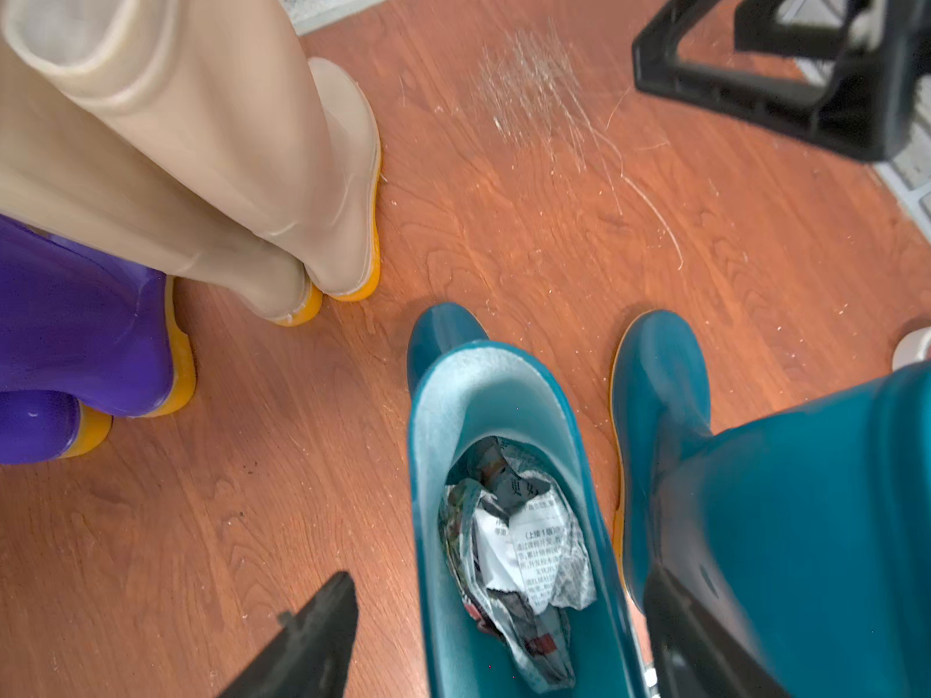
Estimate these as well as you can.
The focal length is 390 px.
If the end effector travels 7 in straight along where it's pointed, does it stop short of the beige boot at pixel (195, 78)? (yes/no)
No
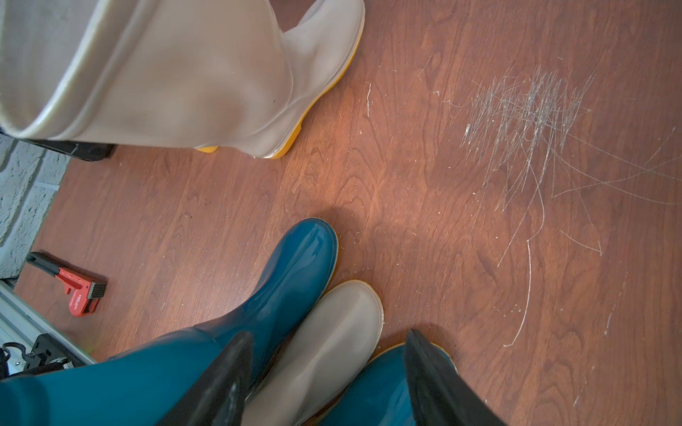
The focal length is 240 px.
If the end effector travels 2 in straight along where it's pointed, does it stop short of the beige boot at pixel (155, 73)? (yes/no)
Yes
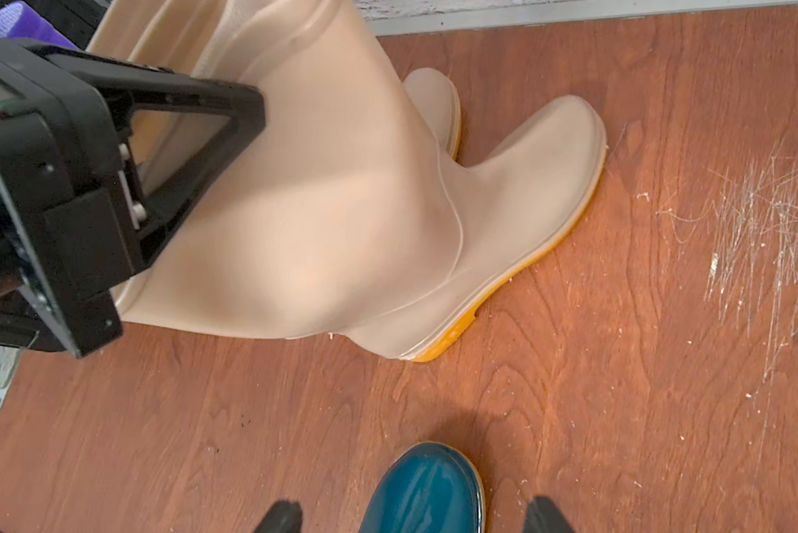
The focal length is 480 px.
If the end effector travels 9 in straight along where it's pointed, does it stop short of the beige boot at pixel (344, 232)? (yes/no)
No
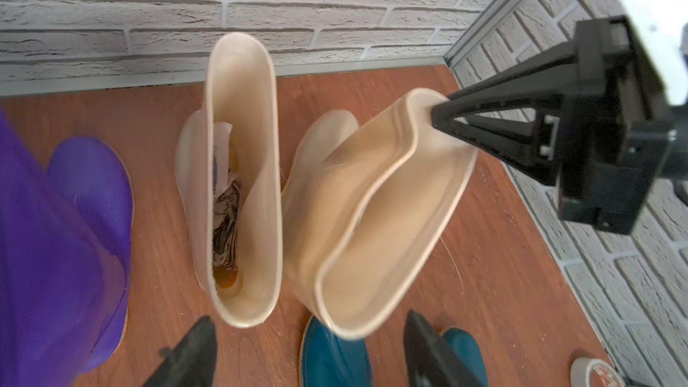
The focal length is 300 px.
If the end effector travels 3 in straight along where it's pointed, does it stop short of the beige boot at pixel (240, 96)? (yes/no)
Yes
